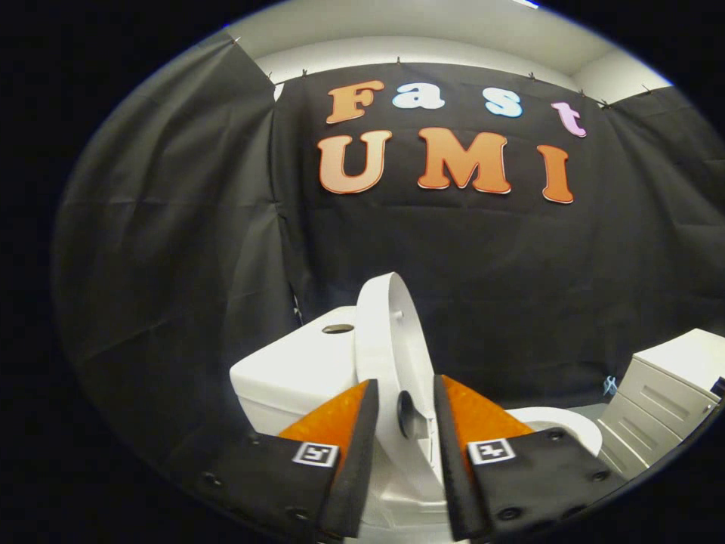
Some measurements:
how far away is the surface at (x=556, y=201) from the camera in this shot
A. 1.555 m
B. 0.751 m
B

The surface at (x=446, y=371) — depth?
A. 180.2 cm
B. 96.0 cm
B

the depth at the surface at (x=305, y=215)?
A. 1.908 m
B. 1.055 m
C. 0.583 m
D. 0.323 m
B

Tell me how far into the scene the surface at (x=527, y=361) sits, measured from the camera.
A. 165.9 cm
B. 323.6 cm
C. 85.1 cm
C

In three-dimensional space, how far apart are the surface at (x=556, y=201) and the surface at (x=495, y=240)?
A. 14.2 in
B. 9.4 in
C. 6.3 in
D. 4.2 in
A

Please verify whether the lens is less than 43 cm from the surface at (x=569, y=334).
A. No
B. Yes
A

